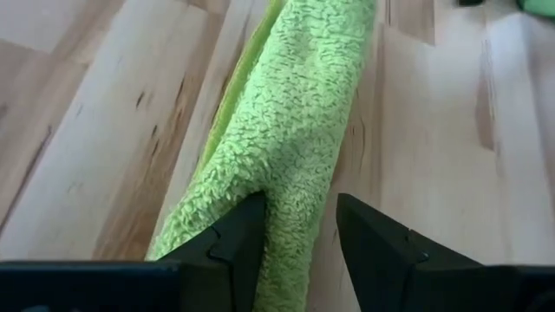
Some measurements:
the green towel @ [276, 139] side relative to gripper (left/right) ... left
